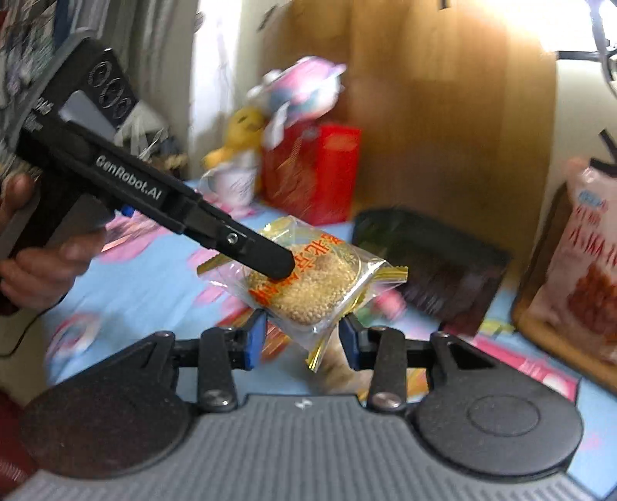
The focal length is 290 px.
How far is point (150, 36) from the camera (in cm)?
82.6
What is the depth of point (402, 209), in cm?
39.4
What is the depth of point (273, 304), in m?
0.14
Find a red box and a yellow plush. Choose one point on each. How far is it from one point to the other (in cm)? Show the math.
Red box: pixel (309, 173), depth: about 47.0 cm
Yellow plush: pixel (245, 127), depth: about 57.9 cm
Offset across the image: about 19.0 cm
Depth offset = 57.9 - 47.0 = 10.9 cm
Distance = sqrt(offset across the image^2 + depth offset^2) = sqrt(19.0^2 + 10.9^2) = 21.9 cm
